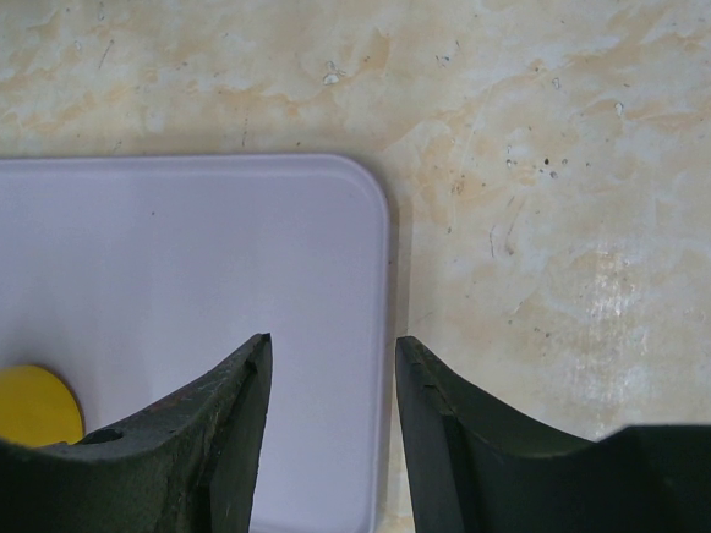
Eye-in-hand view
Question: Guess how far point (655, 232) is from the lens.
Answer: 217 mm

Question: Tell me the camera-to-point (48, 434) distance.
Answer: 271 mm

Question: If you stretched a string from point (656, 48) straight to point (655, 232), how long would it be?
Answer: 81 mm

